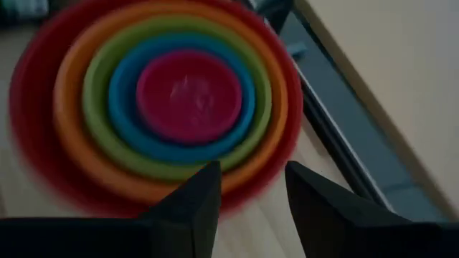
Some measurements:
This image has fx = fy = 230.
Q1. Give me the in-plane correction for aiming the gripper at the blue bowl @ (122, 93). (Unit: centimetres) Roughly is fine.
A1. 12 left and 1 up

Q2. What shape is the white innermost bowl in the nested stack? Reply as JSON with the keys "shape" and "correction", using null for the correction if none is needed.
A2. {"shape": "round", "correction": "The innermost bowl is pink, not white."}

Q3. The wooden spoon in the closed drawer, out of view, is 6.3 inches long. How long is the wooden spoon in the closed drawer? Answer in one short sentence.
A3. The wooden spoon is 6.3 inches long.

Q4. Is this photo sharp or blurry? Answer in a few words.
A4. Blurry and out of focus

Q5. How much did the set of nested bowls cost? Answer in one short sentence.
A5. I can't tell the price of the bowls from a photo.

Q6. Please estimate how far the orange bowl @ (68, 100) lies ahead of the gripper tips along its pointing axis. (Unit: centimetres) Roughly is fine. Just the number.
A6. 11

